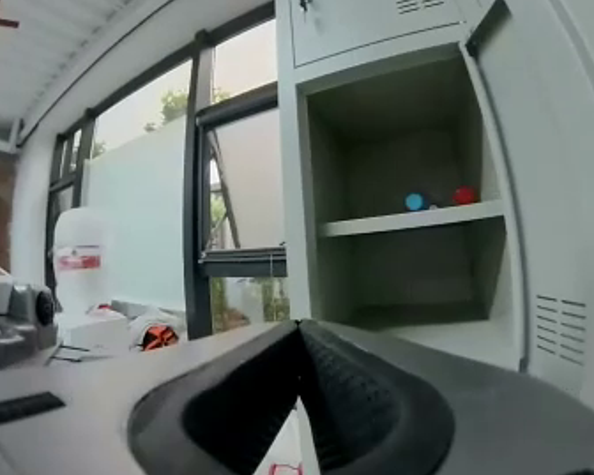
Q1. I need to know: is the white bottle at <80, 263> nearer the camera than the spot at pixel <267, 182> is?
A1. yes

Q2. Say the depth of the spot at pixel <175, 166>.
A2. roughly 151.3 cm

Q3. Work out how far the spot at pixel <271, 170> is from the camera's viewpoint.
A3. roughly 131.8 cm

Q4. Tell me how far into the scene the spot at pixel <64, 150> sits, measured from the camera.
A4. roughly 250.8 cm

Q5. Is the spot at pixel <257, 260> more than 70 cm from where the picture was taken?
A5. yes

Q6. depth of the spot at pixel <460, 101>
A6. roughly 41.7 cm

